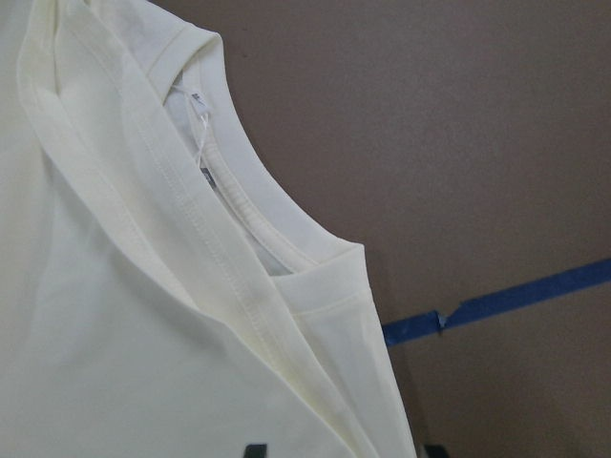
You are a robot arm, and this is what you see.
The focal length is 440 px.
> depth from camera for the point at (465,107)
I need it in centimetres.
roughly 23.7 cm
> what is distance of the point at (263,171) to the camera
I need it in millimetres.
roughly 243 mm
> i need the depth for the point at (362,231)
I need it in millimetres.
roughly 224 mm
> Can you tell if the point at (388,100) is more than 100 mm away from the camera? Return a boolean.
true
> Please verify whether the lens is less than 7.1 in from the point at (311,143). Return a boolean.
false
